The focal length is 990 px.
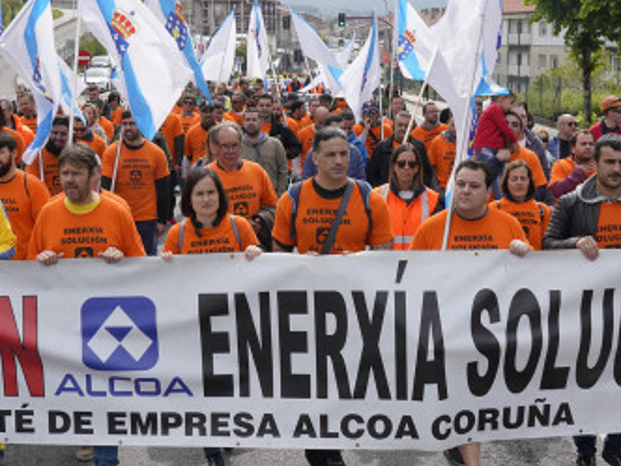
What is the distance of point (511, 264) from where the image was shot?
5.02 m

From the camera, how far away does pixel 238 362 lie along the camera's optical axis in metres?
5.06

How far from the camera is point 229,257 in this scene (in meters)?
5.03

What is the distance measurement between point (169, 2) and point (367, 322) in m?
6.96

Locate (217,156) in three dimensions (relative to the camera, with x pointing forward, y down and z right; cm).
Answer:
(722, -56, -68)

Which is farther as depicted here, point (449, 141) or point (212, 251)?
point (449, 141)

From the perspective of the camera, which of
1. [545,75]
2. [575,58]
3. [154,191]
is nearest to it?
[154,191]

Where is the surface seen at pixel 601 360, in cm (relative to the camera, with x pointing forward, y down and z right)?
(511, 64, 147)

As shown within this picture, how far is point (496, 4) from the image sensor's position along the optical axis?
5.83m

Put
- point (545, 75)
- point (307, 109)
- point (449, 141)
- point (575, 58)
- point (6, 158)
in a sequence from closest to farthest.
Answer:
point (6, 158)
point (449, 141)
point (307, 109)
point (575, 58)
point (545, 75)

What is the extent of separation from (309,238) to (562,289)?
143 cm

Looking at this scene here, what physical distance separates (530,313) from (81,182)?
95.8 inches

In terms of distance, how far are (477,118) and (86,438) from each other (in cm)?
544

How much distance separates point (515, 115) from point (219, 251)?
478cm

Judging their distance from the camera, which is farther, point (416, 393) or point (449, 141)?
point (449, 141)

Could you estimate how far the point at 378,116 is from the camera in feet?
55.8

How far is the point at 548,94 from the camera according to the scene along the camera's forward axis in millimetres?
44260

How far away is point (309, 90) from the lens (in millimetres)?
30234

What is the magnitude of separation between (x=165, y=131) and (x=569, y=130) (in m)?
5.39

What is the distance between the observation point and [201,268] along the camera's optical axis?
5.05 meters

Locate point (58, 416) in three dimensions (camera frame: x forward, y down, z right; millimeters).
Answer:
(5130, 953, -1310)

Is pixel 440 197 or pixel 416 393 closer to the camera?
pixel 416 393

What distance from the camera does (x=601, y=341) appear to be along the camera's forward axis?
5.10m
